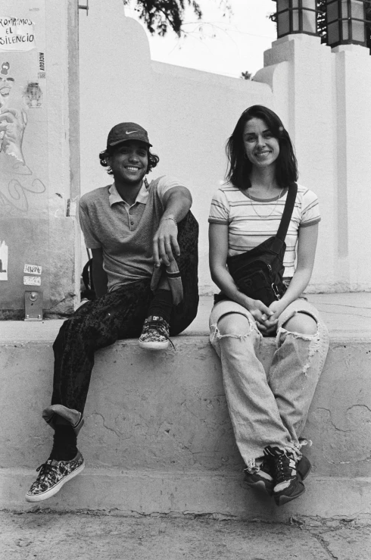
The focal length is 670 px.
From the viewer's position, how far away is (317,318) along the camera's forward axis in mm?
2642

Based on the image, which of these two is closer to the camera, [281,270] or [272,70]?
[281,270]

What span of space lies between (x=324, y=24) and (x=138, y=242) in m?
7.81

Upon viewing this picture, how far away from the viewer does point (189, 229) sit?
2822mm

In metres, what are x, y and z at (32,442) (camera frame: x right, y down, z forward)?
(-0.63, 0.67, 2.75)

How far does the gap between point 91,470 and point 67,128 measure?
2.58 meters

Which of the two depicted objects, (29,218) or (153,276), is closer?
(153,276)

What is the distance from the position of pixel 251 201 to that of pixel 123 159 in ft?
1.94

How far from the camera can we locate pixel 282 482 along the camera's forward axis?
7.63 ft

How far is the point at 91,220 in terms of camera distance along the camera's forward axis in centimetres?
295

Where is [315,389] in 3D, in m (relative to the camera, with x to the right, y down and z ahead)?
(0.52, 0.43, 2.64)

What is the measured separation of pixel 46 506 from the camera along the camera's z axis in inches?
104

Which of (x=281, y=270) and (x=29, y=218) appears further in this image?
(x=29, y=218)

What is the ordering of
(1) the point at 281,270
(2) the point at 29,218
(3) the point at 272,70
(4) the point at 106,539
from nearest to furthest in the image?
1. (4) the point at 106,539
2. (1) the point at 281,270
3. (2) the point at 29,218
4. (3) the point at 272,70

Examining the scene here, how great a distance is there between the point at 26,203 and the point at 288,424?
2477 mm

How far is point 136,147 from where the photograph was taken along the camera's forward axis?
9.58 ft

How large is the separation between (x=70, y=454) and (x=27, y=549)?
14.7 inches

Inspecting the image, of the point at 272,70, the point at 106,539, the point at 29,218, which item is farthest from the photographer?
the point at 272,70

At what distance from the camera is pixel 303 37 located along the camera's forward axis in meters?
8.61

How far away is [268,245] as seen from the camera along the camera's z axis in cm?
280

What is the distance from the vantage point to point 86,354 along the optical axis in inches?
103

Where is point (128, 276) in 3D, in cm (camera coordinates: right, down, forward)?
(-25, -2, 289)

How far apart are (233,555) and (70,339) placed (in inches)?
38.9
